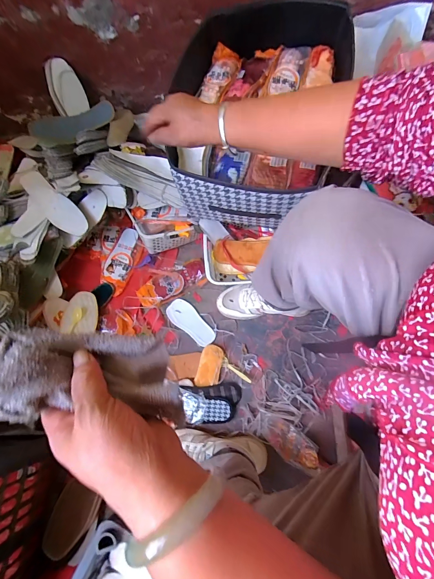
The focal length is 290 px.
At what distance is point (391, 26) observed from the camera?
2.515 ft

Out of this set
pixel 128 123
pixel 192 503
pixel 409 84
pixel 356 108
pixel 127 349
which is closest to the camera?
pixel 192 503

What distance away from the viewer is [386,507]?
0.198 m

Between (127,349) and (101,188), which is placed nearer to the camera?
(127,349)

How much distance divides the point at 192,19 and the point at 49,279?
836 mm

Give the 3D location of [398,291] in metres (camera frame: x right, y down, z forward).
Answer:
(0.197, 0.002, 0.310)

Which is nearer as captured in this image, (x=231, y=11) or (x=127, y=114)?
(x=231, y=11)

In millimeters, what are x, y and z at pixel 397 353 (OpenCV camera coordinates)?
(146, 52, 230)

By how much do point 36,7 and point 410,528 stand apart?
46.93 inches

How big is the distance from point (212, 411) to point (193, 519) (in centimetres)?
51.8

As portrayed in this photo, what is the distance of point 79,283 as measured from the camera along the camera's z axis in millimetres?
789

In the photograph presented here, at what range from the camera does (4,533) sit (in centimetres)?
49.4

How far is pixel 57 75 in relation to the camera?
0.816m

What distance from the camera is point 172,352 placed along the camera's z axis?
73.2cm

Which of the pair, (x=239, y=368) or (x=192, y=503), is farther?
(x=239, y=368)

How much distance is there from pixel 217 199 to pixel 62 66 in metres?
0.677

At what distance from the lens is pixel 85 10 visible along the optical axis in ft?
2.475

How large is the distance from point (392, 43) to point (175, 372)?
101.2cm

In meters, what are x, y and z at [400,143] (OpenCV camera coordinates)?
(0.183, -0.146, 0.285)

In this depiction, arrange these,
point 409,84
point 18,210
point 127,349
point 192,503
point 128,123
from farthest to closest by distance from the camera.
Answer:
1. point 128,123
2. point 18,210
3. point 409,84
4. point 127,349
5. point 192,503

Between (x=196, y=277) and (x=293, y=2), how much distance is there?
2.093 feet

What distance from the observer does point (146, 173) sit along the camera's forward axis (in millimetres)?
726

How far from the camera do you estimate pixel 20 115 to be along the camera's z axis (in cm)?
96.1
